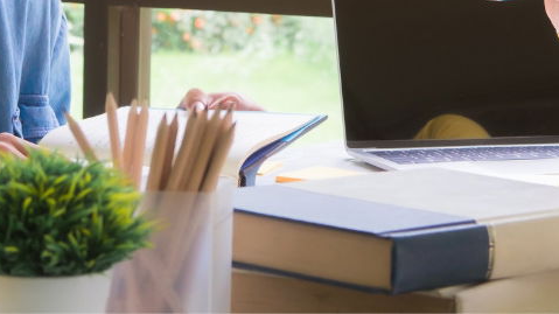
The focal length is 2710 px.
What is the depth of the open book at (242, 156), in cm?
266.2
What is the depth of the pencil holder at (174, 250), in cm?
225.6
